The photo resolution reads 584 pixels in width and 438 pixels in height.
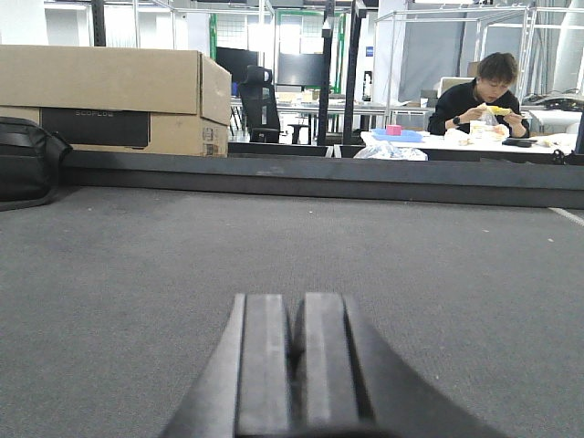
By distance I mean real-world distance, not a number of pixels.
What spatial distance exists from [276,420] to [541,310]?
19.75 inches

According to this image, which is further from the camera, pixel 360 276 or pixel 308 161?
pixel 308 161

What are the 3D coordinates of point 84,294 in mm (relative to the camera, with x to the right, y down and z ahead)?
(-226, 98, 500)

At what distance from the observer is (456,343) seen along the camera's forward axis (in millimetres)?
421

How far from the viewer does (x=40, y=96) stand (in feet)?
3.093

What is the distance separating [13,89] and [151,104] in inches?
11.55

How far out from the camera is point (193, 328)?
1.425ft

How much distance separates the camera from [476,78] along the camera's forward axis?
2270 mm

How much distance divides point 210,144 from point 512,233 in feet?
2.046

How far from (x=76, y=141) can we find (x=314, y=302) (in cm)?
98.2

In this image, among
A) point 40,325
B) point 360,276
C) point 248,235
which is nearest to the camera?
point 40,325

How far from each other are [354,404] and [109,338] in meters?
0.397

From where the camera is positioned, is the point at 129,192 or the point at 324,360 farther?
the point at 129,192

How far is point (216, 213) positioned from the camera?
795 millimetres

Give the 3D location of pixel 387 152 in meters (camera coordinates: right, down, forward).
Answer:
(0.339, -0.181, 1.586)

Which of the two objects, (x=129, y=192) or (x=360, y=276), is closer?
(x=360, y=276)

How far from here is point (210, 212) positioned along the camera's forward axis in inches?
31.74

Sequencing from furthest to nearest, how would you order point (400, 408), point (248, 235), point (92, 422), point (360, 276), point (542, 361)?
point (248, 235), point (360, 276), point (542, 361), point (92, 422), point (400, 408)

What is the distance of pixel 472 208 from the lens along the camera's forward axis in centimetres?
86.6

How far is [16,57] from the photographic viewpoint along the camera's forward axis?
932mm

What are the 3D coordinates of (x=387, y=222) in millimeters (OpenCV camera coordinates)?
(164, 30, 767)

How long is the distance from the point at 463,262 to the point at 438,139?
162.7 centimetres
